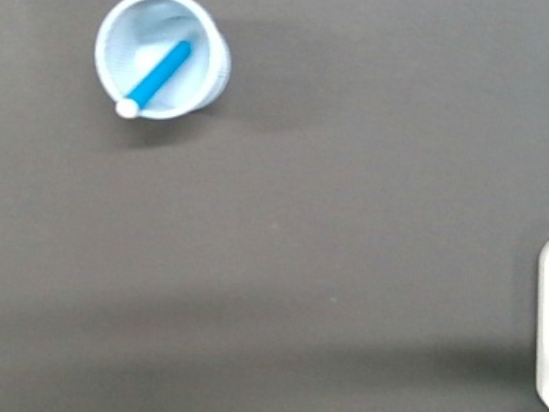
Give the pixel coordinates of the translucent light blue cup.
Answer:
(208, 41)

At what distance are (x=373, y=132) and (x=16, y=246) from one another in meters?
0.352

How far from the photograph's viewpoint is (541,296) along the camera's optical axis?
0.553 m

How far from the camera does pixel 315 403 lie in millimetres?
587

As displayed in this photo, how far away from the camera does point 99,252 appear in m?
0.568

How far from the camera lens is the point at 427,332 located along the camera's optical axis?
57.2 cm

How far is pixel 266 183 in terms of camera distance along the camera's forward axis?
0.552 metres

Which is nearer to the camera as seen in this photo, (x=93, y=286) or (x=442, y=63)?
(x=442, y=63)

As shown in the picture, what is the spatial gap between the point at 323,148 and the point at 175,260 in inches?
6.69

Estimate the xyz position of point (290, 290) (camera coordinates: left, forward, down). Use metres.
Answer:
(-0.013, 0.569, 0.078)

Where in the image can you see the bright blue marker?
[159, 77]

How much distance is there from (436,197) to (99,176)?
0.303 meters

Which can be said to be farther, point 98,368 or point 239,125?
point 98,368

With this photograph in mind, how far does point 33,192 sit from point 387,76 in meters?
0.338

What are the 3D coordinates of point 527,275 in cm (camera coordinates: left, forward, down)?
(-22.0, 56.0, 6.2)

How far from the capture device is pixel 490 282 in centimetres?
56.2

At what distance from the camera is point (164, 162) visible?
552mm

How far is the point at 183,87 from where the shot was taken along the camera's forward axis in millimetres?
529
